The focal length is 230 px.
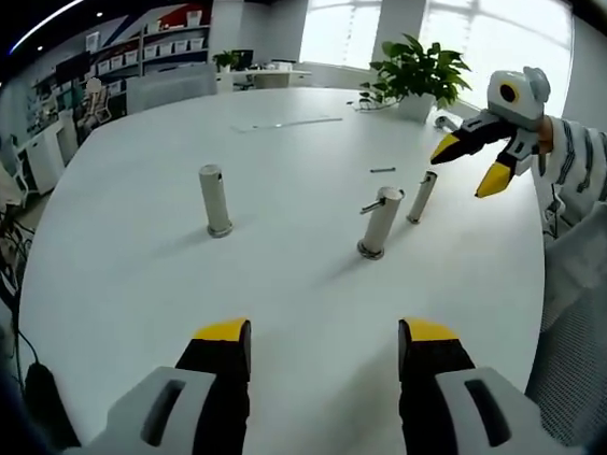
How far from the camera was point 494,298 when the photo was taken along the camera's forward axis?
6.45 inches

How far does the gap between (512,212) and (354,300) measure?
404 mm

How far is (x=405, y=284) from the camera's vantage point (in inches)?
7.07

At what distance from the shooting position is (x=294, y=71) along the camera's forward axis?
274.7cm

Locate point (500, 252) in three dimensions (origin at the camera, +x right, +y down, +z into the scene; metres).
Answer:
(0.260, 0.035, 0.216)

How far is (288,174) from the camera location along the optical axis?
0.302 metres

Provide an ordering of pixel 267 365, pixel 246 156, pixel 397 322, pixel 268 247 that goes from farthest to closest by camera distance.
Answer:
pixel 246 156 > pixel 268 247 > pixel 397 322 > pixel 267 365

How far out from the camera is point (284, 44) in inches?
135.05

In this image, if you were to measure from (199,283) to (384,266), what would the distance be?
6.29 inches

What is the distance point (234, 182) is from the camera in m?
0.279

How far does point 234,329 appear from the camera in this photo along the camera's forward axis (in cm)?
9.2

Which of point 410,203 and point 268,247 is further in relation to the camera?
point 410,203

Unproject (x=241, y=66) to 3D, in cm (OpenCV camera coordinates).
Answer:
(-100.4, -246.0, 275.9)

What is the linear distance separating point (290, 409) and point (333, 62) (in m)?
3.939

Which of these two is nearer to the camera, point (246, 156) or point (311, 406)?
point (311, 406)

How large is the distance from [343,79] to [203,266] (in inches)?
139.73

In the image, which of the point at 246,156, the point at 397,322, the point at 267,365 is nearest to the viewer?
the point at 267,365

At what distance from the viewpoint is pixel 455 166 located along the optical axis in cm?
42.4

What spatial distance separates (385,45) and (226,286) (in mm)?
1000

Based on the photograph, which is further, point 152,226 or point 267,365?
point 152,226

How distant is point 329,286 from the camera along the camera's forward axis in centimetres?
17.5

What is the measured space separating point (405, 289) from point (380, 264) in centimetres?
3.4

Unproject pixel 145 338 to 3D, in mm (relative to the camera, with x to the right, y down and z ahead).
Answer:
(-116, 80, 121)
